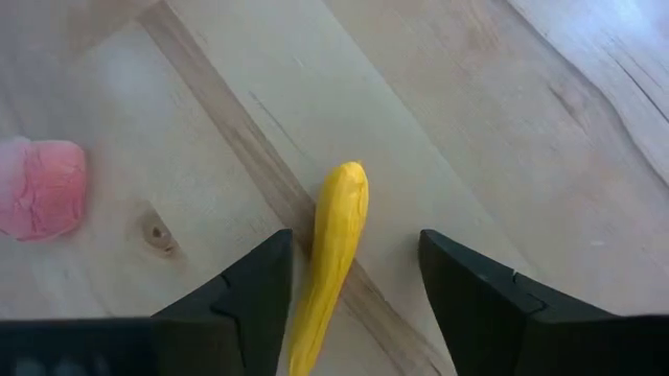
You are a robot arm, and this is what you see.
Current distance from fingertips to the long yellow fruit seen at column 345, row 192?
About 2.5 centimeters

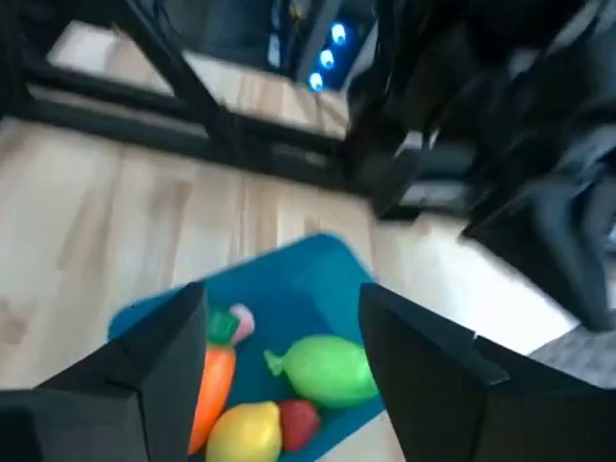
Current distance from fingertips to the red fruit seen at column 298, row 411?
About 18.5 centimeters

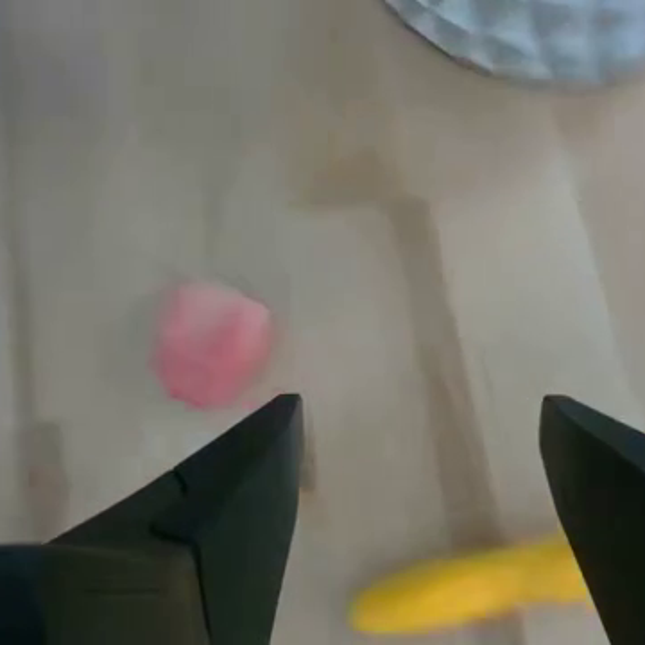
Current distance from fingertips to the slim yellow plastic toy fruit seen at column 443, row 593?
About 5.5 centimeters

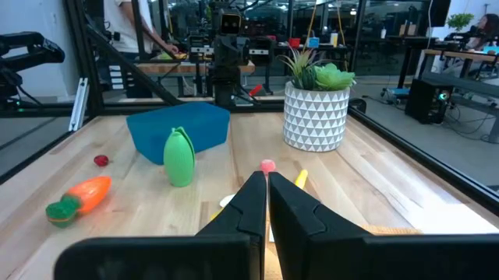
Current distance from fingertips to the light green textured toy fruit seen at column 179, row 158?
About 29.3 centimeters

